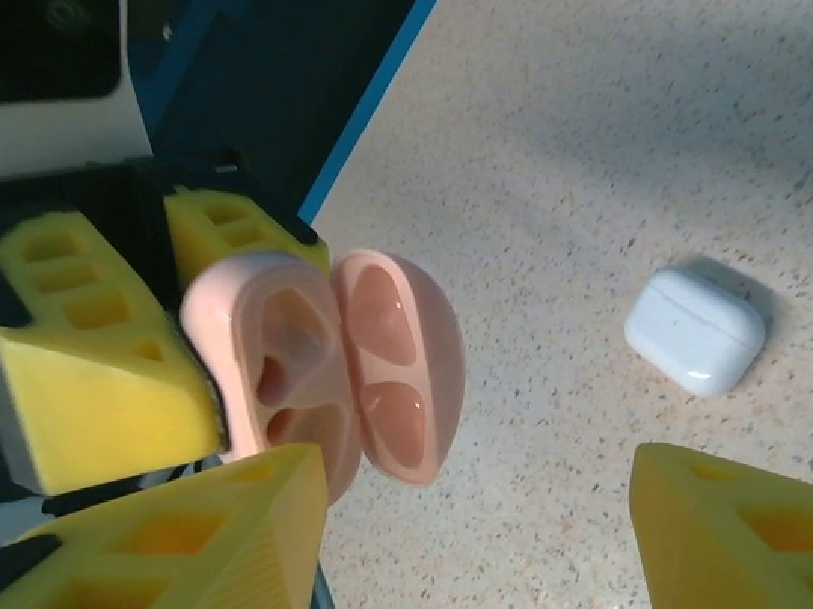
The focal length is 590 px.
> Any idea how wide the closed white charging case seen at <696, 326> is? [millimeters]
about 55 mm
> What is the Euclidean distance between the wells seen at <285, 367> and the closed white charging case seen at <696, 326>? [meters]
about 0.191 m
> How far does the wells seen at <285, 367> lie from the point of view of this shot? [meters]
about 0.105 m
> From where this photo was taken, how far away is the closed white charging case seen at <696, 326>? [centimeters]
about 24.6 cm
